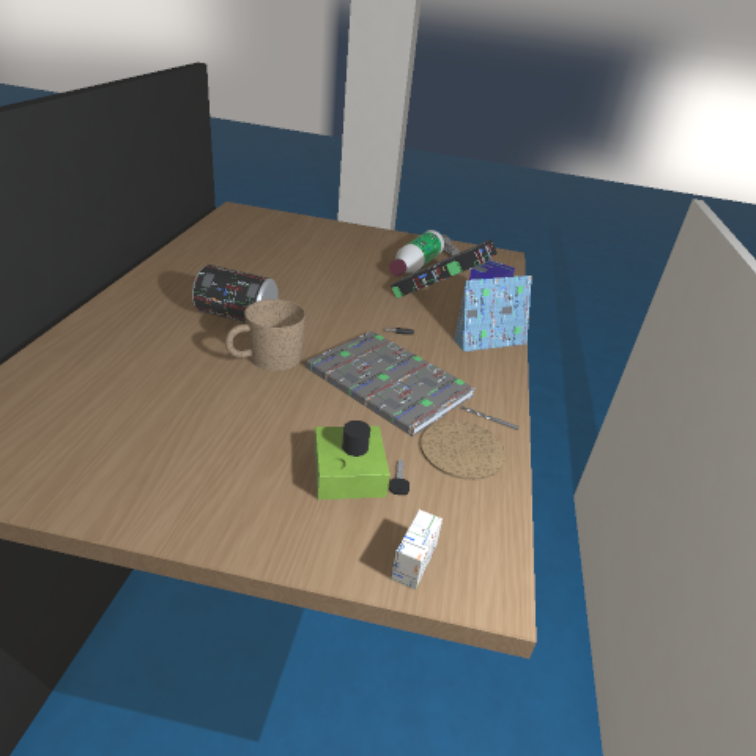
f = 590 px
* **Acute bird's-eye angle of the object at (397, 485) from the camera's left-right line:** 85°
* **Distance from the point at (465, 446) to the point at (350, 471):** 0.17 m
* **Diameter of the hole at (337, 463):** 0.02 m
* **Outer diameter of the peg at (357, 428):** 0.03 m
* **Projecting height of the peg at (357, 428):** 0.03 m
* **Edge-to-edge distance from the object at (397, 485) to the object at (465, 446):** 0.03 m
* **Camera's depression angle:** 34°
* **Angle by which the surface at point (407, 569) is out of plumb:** 0°
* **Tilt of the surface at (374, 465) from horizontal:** 0°
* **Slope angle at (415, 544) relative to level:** 0°
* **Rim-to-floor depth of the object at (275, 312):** 0.07 m
